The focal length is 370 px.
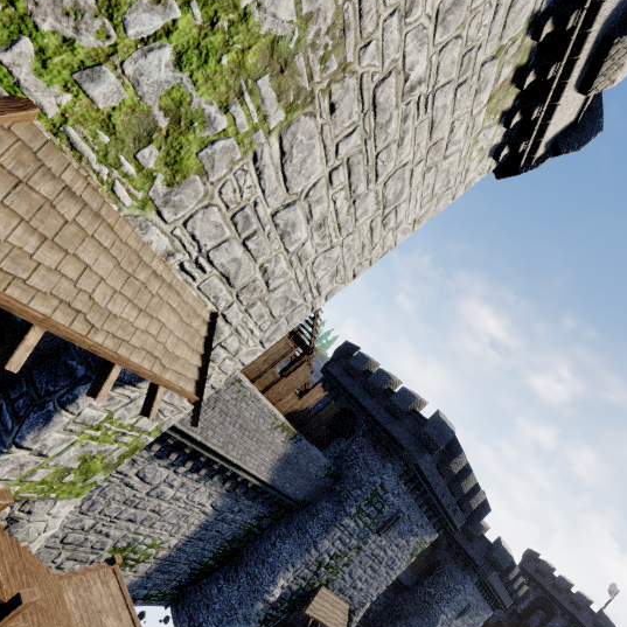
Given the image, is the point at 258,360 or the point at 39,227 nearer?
the point at 39,227

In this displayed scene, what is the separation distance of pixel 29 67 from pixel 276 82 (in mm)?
2530

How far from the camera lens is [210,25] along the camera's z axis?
3681 millimetres

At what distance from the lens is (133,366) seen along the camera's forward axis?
5207 mm

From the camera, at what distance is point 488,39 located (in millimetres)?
6484

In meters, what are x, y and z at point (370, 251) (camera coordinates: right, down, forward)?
(1.41, -1.54, 9.18)

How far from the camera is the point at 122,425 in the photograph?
7552 millimetres

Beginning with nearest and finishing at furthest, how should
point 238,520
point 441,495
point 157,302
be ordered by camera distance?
point 157,302 < point 238,520 < point 441,495

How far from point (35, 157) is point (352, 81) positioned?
4.07 meters

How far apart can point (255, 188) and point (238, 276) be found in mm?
1713

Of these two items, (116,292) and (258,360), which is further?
(258,360)

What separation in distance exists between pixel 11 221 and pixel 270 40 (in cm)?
327

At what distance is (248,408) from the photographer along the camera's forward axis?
45.8 feet

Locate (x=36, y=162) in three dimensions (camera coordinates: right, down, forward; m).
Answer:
(-2.57, -1.40, 3.45)

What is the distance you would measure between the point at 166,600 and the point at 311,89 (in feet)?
79.2

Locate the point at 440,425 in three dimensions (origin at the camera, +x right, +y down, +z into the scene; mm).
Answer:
(7187, 6299, 21222)

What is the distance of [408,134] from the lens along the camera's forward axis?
272 inches

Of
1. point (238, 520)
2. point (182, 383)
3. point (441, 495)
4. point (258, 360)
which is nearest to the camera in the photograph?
point (182, 383)

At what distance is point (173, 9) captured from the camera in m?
3.41

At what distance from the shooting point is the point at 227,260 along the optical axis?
6.18 m

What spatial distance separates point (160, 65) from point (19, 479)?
7177mm

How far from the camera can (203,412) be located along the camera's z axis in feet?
41.8

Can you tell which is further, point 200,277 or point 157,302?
point 200,277
